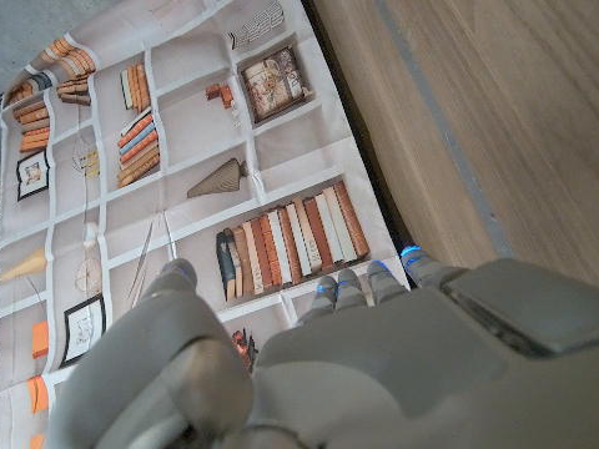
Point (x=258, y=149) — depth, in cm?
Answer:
54.9 cm
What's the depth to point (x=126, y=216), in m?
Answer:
0.556 m
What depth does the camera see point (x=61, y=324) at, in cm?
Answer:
50.9 cm
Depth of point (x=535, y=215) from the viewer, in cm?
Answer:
19.4 cm
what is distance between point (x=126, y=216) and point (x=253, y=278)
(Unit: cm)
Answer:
31.7 cm
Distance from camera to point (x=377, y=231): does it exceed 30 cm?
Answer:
yes
